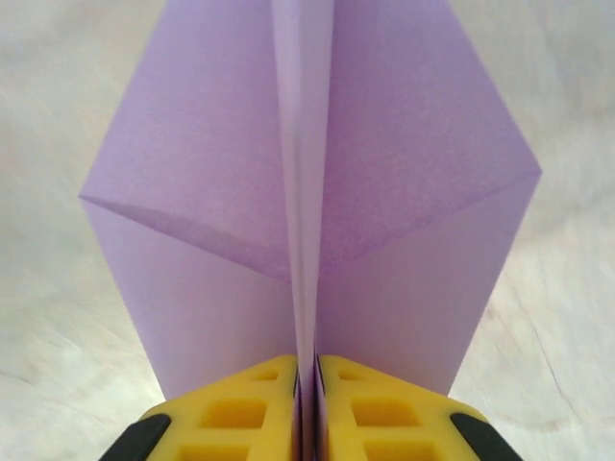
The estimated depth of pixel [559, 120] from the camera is 14 cm.
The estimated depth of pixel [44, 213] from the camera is 17 cm.
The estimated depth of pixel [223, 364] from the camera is 10 cm.
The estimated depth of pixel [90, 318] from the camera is 17 cm.
